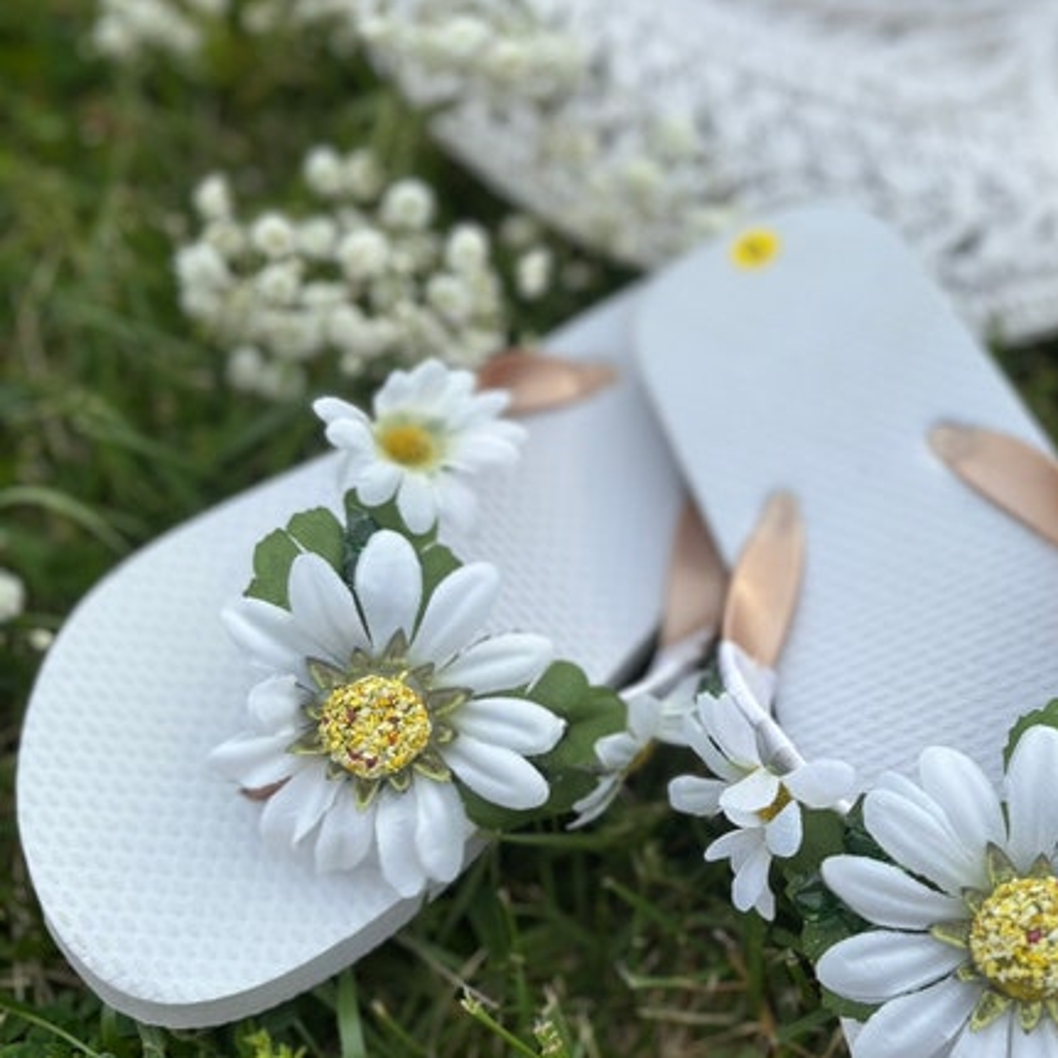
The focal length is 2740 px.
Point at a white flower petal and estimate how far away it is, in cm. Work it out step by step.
Position in the image: (884, 965)
Edge pixels: (818, 973), (961, 956)
Size in pixels = √((961 - 818)² + (973 - 956)²) = 144 px
Physical size ≈ 2.6 cm
Distance from the camera = focal length · physical size / size in pixels = 2740 · 2.6 / 144 = 49.5 cm
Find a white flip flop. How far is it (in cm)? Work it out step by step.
Position in the image: (185, 695)
Edge pixels: (47, 921), (646, 411)
Size in pixels = √((646 - 47)² + (921 - 411)²) = 787 px
Physical size ≈ 16.4 cm
Distance from the camera = focal length · physical size / size in pixels = 2740 · 16.4 / 787 = 57.1 cm
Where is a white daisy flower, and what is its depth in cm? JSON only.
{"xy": [1029, 936], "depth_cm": 50.0}
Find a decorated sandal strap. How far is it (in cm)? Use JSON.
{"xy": [1024, 484], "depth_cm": 59.2}
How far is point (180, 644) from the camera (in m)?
0.58
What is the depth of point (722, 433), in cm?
62.7
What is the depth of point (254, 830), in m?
0.56
